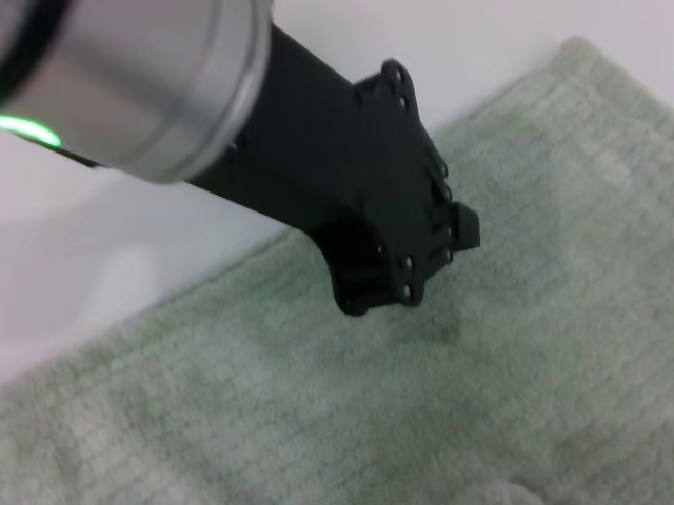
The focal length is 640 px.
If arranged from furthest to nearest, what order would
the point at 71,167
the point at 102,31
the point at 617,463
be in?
the point at 71,167 > the point at 617,463 > the point at 102,31

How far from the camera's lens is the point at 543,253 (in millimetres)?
297

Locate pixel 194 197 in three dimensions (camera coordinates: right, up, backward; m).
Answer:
(-0.074, 0.028, -0.314)

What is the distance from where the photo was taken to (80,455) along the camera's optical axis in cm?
25.9

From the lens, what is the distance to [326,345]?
27.9cm

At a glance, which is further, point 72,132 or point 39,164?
point 39,164

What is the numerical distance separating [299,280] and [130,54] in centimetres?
17.6

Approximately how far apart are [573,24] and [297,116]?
0.260 metres

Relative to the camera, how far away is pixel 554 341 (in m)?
0.280

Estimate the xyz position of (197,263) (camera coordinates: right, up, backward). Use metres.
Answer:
(-0.068, -0.004, -0.298)

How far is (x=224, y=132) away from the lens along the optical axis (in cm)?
14.4

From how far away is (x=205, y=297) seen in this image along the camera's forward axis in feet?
0.939

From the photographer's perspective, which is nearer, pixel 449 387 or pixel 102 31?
pixel 102 31

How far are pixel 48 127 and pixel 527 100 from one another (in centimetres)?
26.1

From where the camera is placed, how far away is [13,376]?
0.274 m

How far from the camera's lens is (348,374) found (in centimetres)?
27.3

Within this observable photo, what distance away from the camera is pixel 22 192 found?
0.316 metres

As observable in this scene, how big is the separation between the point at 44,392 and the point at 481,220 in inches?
8.13

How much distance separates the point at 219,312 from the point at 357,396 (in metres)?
0.071

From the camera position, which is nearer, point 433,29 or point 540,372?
point 540,372

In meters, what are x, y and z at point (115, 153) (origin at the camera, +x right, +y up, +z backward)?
(-0.050, 0.022, -0.140)

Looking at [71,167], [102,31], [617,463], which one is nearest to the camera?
[102,31]

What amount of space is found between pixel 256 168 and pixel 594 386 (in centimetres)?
18.7
